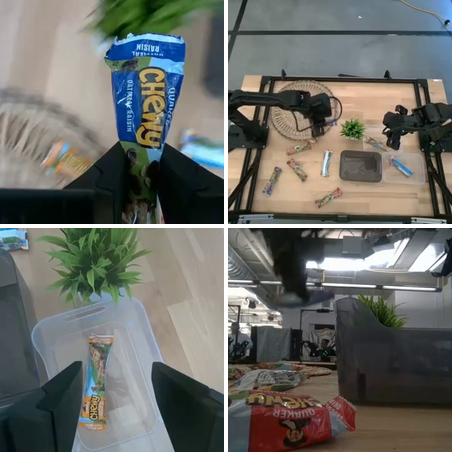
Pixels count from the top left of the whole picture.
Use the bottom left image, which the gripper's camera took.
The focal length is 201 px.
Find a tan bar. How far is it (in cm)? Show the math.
Position in the image: (96, 383)
Opposite edges: (91, 429), (100, 335)
Apparent size = √((100 - 91)² + (429 - 335)²) = 94 px
Actual size ≈ 13.0 cm
Distance from the camera = focal length × actual size / apparent size = 201 × 13.0 / 94 = 27.8 cm
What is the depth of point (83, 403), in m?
0.271
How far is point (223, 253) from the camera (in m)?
0.337
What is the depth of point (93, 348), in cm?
28.7
